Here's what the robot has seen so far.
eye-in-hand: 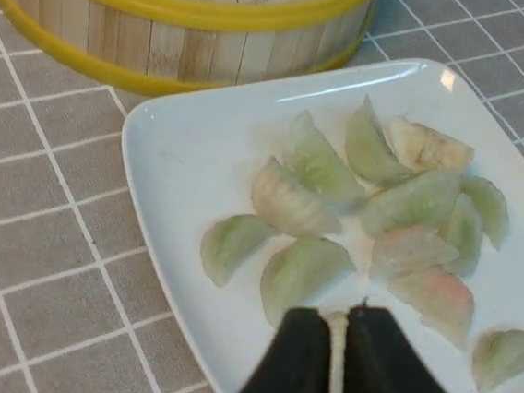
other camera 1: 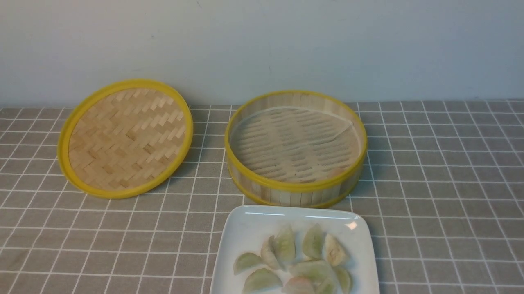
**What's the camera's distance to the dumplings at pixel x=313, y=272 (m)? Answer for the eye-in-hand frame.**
Somewhere near 0.405 meters.

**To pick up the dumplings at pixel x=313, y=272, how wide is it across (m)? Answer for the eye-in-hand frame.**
Just about 0.029 meters.

